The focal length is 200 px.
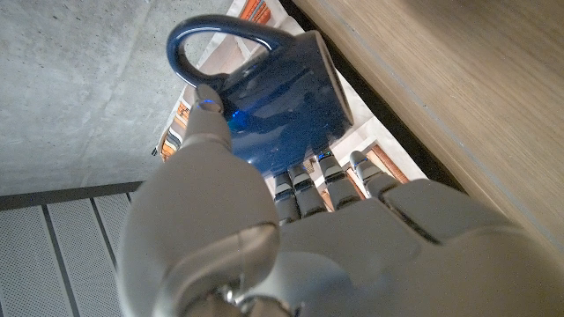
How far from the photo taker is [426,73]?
240 mm

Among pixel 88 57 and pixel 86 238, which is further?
pixel 86 238

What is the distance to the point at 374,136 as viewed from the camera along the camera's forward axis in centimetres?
53.7

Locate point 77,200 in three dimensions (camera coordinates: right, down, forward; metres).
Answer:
(-1.272, 0.182, 1.211)

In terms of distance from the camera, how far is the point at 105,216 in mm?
1266

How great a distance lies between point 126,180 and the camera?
1466 mm

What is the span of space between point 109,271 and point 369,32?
5.172 ft

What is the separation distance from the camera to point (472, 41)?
147mm

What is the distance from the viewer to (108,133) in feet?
3.549

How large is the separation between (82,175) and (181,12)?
3.564 feet

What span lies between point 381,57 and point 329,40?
0.322 meters

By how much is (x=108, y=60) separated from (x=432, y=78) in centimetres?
113.3

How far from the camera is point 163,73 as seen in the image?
100.7 cm

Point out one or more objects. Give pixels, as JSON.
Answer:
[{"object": "cup", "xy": [274, 97]}]

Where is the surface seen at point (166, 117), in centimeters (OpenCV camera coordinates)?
(-73.2, -29.5, 123.2)

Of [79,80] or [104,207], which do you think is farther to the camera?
[104,207]

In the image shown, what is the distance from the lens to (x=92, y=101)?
91.0 centimetres

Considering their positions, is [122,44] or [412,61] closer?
[412,61]
